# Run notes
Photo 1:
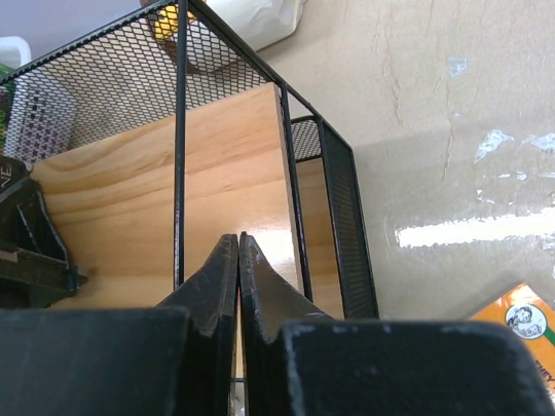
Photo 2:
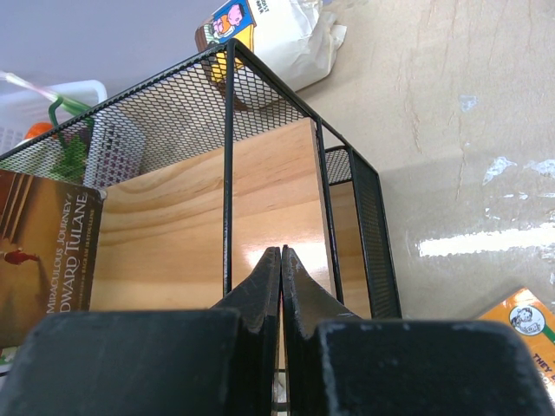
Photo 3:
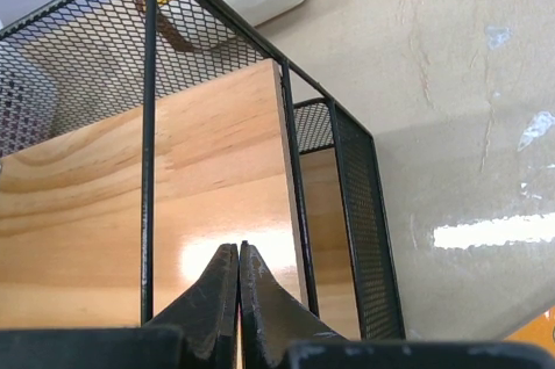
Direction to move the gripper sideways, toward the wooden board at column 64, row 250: left.
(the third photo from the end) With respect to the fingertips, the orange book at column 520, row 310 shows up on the right side of the frame.
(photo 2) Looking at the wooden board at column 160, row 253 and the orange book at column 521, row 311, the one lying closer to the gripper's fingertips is the wooden board.
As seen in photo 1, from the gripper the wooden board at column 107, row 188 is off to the left.
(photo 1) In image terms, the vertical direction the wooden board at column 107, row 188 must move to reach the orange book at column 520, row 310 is down.
